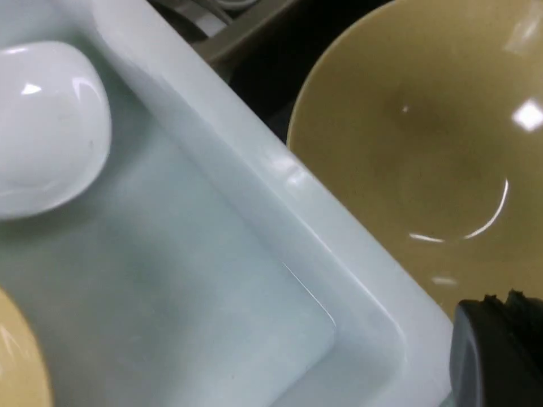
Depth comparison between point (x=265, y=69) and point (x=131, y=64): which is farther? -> point (x=265, y=69)
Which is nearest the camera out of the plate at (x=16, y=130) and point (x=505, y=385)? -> point (x=505, y=385)
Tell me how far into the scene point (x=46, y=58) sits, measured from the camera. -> ~15.0 inches
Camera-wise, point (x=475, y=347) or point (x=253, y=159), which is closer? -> point (x=475, y=347)
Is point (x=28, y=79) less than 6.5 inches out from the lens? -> no
